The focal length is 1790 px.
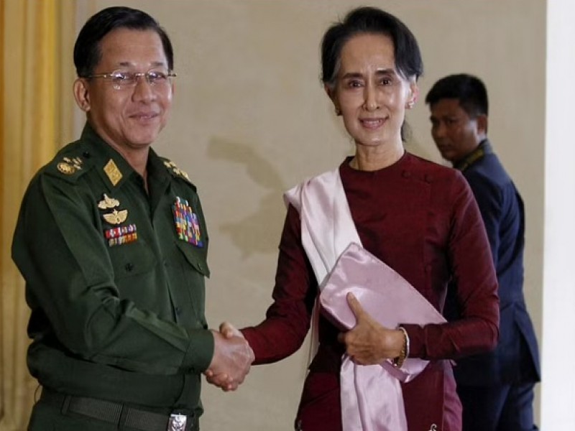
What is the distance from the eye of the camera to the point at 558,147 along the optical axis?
19.0ft

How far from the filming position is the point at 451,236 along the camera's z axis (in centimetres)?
365

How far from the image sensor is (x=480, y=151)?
5763 millimetres

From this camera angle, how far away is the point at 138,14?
3807 millimetres

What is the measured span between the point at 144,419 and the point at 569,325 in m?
2.46

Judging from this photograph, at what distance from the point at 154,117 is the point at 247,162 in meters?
1.87

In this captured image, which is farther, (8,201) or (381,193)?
(8,201)

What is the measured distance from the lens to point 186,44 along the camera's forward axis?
560 cm

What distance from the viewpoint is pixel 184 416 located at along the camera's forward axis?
12.2ft

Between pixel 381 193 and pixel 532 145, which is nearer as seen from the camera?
pixel 381 193

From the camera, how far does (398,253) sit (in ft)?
12.0

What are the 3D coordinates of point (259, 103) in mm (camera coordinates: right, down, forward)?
(-88, -355, 5678)

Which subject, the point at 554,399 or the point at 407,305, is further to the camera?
the point at 554,399

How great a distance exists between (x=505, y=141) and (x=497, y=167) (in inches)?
4.5

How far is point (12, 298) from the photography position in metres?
5.91

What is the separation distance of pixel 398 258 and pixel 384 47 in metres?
0.46

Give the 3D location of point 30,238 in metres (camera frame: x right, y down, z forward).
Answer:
(-0.51, 0.05, 3.52)

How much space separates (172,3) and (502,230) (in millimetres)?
1265

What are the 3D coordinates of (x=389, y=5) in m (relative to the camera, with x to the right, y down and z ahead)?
(0.33, -0.68, 5.79)

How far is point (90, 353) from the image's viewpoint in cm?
346

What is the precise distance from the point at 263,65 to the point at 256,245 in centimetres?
57
